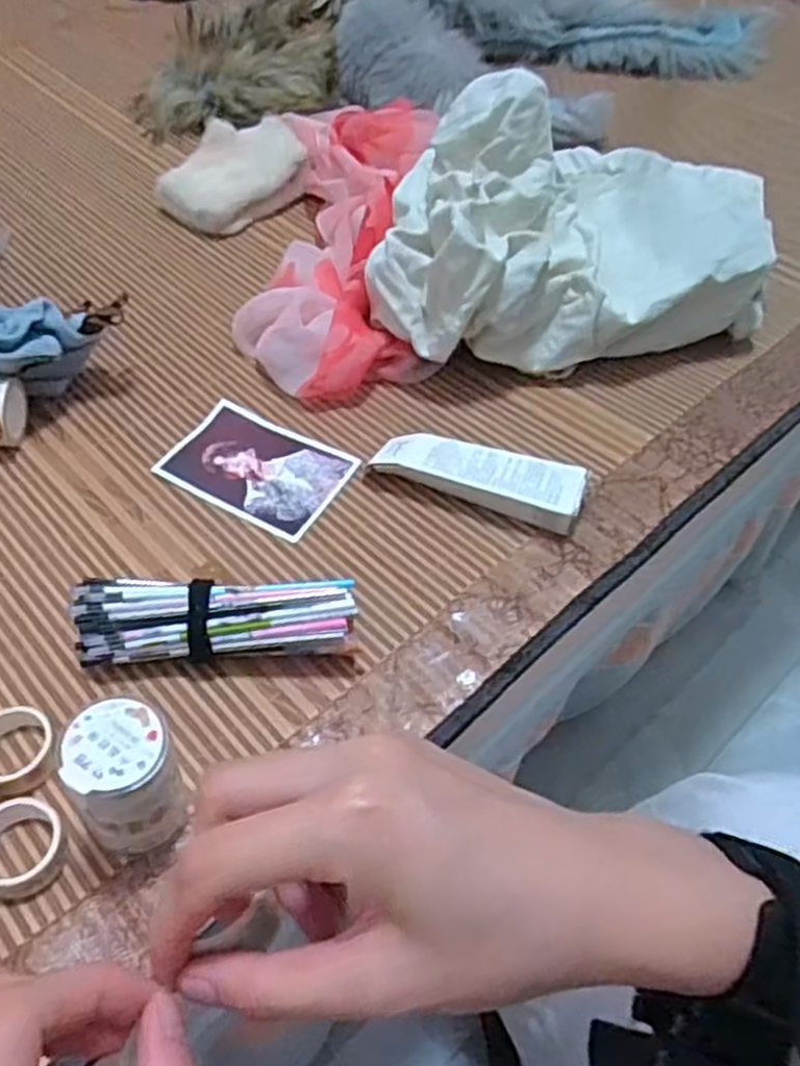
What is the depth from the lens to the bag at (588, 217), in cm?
54.6
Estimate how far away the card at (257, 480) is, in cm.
48.8
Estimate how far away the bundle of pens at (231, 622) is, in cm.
38.9
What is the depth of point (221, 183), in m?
0.66
